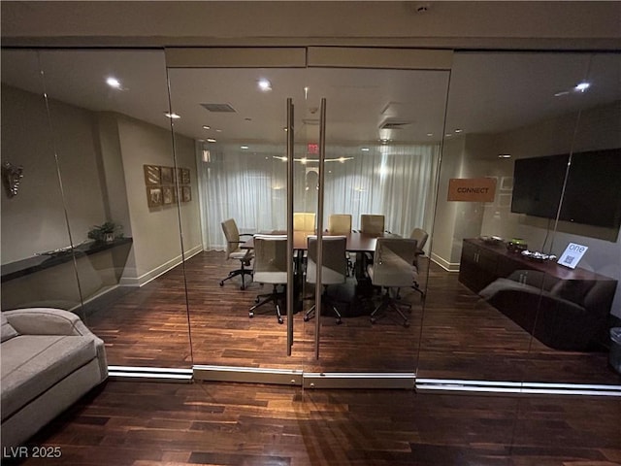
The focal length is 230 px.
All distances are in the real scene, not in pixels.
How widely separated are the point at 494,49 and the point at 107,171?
4.32 meters

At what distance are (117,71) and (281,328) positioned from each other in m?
2.89

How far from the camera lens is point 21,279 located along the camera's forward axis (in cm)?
233

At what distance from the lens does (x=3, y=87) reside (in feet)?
7.07

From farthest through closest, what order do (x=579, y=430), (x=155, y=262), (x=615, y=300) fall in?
(x=155, y=262) → (x=615, y=300) → (x=579, y=430)

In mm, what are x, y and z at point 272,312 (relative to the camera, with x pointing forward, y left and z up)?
(2949, 481, -993)

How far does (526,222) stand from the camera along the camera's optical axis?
283 cm

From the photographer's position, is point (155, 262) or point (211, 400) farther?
point (155, 262)

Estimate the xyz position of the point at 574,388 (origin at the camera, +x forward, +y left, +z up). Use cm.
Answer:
(193, -218, -128)

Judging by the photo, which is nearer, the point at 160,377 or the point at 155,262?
the point at 160,377

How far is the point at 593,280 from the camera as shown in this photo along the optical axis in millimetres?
2223

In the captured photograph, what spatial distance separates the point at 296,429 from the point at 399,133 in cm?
328

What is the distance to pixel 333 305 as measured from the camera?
3051mm

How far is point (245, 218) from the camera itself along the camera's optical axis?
11.6 ft

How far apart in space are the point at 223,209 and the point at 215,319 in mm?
1591

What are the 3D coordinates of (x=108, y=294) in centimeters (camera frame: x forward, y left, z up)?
(318, 274, -83)

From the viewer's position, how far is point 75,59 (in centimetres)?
187

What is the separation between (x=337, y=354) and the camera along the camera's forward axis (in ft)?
7.30

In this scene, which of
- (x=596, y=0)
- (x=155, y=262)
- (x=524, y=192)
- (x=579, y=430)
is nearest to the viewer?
(x=596, y=0)

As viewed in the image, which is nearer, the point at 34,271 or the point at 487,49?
the point at 487,49

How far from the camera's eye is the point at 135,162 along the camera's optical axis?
340cm

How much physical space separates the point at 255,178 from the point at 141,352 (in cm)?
238

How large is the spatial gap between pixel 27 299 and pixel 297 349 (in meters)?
2.83
